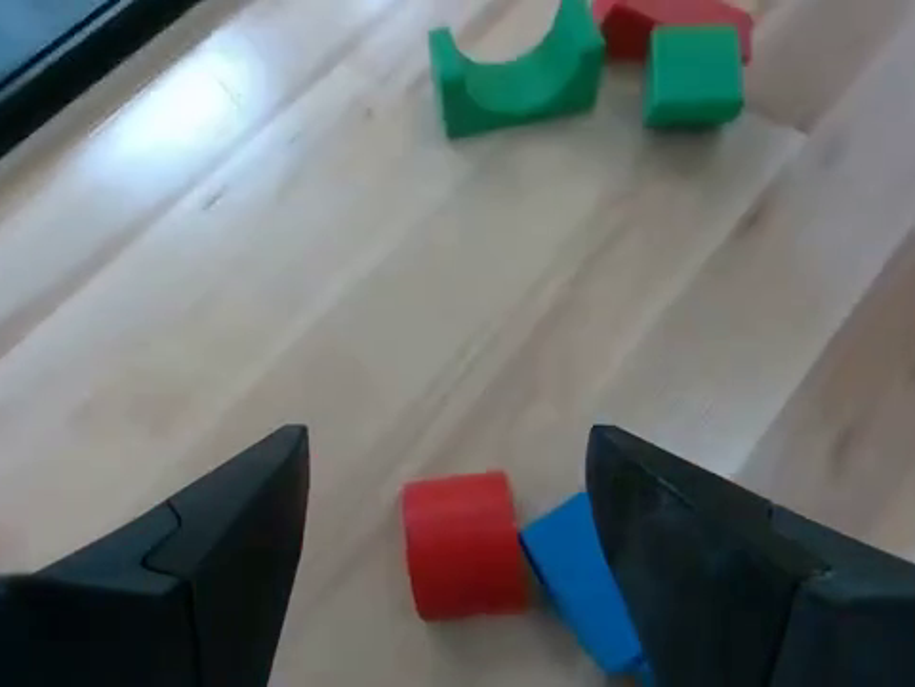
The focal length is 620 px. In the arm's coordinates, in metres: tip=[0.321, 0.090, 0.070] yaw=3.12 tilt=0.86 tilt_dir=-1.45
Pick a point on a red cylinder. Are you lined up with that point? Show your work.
Red cylinder: at (456, 546)
Going straight down, the gripper lands at: (474, 531)
Offset right in the picture ≈ -0.005 m
Offset up in the picture ≈ -0.004 m
Picture right, in the arm's axes = (cos(yaw), sin(yaw)) = (cos(3.12), sin(3.12)) = (-1.000, 0.022)
Picture up, in the arm's axes = (-sin(yaw), cos(yaw)) = (-0.022, -1.000)
Move = offset right · picture right + offset up · picture up = -0.005 · (-1.000, 0.022) + (-0.004) · (-0.022, -1.000) = (0.005, 0.004) m
Goal = tip + move = (0.321, 0.090) + (0.005, 0.004) = (0.326, 0.094) m
Distance to move = √(0.005² + 0.004²) = 0.006 m
Lined up (within 0.02 m)? 0.006 < 0.02, so yes
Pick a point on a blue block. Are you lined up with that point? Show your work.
Blue block: at (582, 577)
Going straight down, the gripper lands at: (474, 531)
Offset right in the picture ≈ 0.025 m
Offset up in the picture ≈ -0.012 m
Picture right, in the arm's axes = (cos(yaw), sin(yaw)) = (cos(3.12), sin(3.12)) = (-1.000, 0.022)
Picture up, in the arm's axes = (-sin(yaw), cos(yaw)) = (-0.022, -1.000)
Move = offset right · picture right + offset up · picture up = 0.025 · (-1.000, 0.022) + (-0.012) · (-0.022, -1.000) = (-0.025, 0.013) m
Goal = tip + move = (0.321, 0.090) + (-0.025, 0.013) = (0.296, 0.103) m
Distance to move = √((-0.025)² + 0.013²) = 0.028 m
Lined up (within 0.02 m)? 0.028 ≥ 0.02, so no
